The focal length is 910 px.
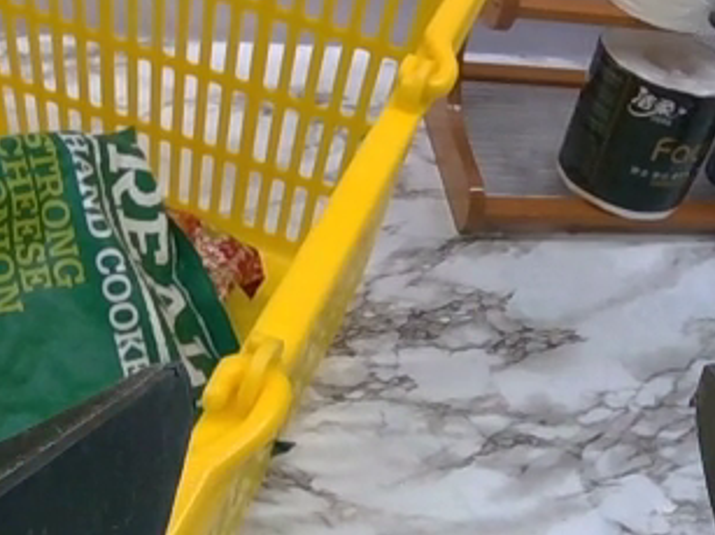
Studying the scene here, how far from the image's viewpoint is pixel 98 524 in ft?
0.400

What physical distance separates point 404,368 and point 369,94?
0.162m

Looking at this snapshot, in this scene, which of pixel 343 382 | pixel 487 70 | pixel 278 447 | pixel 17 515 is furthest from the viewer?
pixel 487 70

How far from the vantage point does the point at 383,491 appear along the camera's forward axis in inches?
19.13

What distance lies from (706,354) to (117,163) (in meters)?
0.387

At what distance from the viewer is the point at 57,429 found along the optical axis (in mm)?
121

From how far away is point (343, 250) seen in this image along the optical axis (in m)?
0.280

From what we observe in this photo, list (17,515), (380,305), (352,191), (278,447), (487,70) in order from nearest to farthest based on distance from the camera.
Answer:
(17,515), (352,191), (278,447), (380,305), (487,70)

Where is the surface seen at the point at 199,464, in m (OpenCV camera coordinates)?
(-0.036, 0.045, 0.214)

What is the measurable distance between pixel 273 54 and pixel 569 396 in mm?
266

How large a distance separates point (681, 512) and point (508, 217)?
0.228 metres

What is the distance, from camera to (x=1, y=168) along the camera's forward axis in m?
0.386

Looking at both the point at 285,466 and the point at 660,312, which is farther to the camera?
the point at 660,312

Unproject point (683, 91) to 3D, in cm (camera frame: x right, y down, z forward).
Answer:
(21.0, -11.3, 56.6)

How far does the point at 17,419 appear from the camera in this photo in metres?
0.388

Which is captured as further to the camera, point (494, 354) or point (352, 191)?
point (494, 354)

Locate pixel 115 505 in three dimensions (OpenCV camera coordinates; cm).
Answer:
(-3.2, 3.2, 12.8)

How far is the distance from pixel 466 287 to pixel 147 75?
0.772 ft

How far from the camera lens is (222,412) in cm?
22.7

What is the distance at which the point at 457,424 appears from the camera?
0.522 metres

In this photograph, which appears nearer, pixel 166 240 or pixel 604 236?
pixel 166 240

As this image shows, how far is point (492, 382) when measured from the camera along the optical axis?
1.788 ft

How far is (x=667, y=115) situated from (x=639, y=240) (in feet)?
0.374
